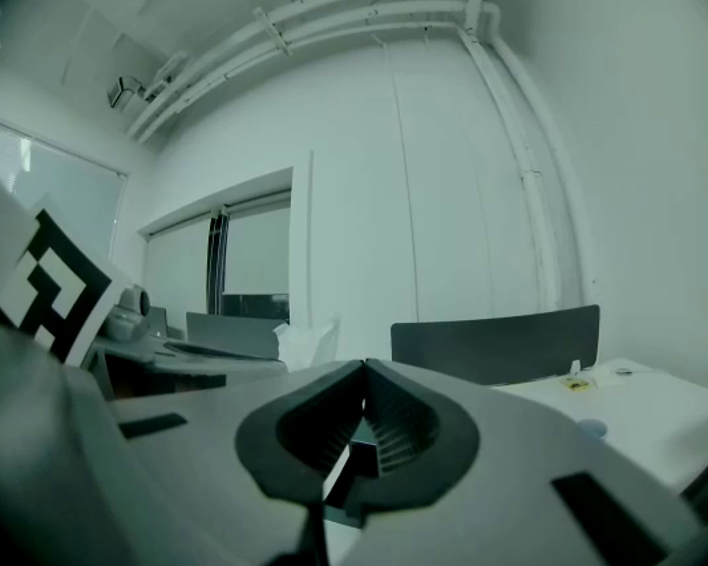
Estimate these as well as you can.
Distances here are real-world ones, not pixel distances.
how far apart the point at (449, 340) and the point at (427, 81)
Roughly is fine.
131 cm
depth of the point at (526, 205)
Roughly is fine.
64 cm
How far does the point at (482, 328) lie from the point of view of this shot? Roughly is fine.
59 cm
